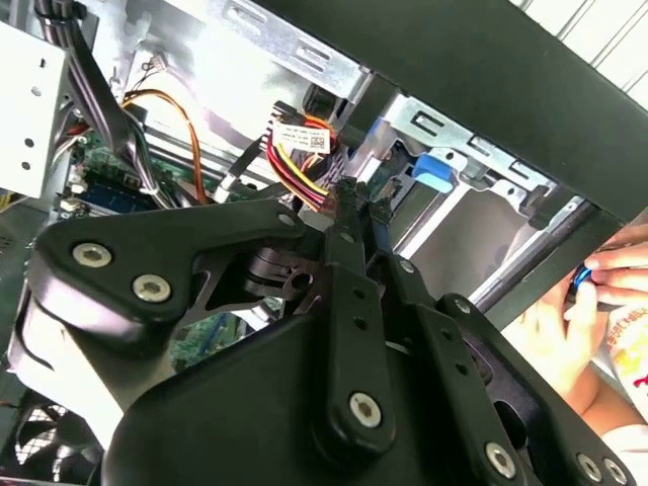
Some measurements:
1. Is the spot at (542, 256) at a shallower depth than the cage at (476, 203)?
Yep
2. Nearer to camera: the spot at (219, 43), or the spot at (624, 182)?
spot at (624, 182)
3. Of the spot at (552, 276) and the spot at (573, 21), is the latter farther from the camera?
Yep
